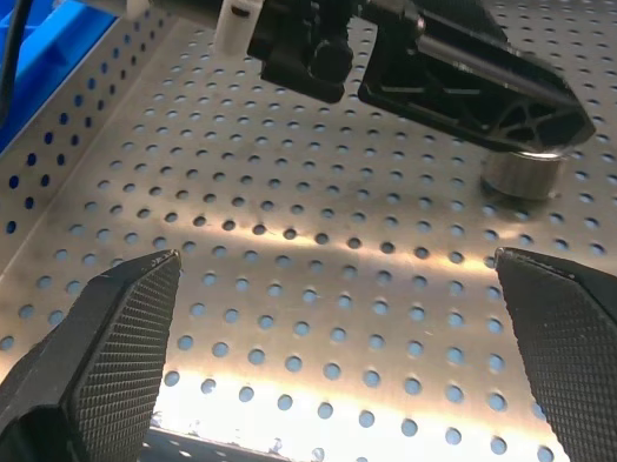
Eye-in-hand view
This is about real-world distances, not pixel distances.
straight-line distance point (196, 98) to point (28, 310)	6.5 inches
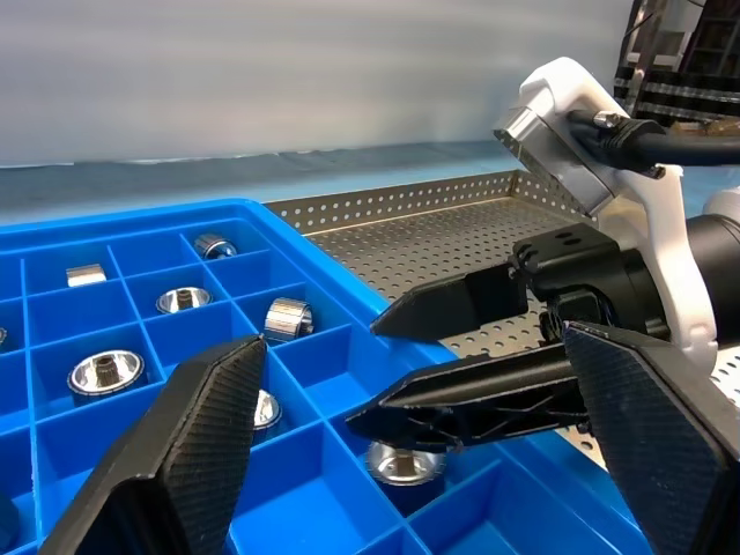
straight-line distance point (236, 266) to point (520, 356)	9.6 inches
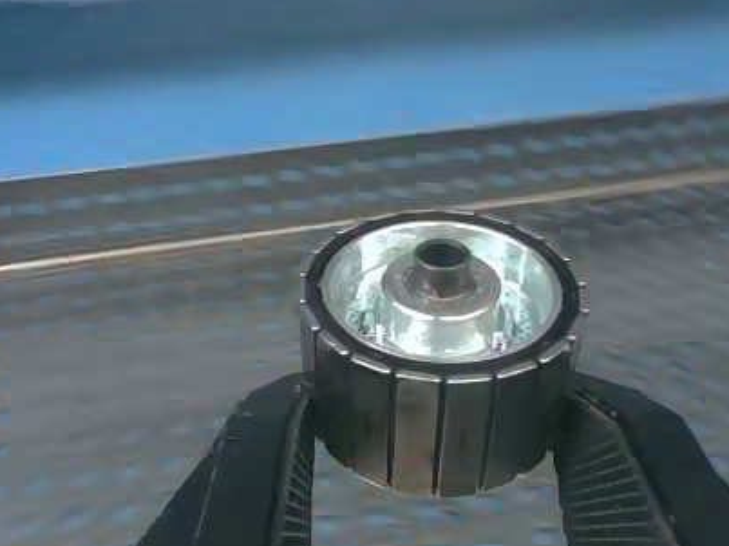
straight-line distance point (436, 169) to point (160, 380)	5.9 inches
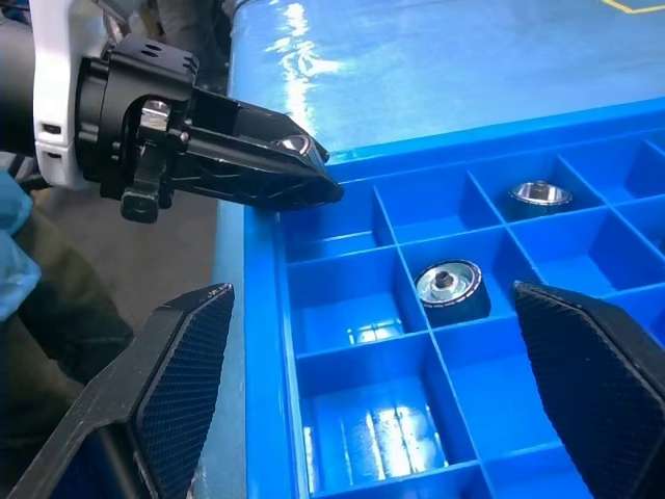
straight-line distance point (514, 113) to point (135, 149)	12.4 inches
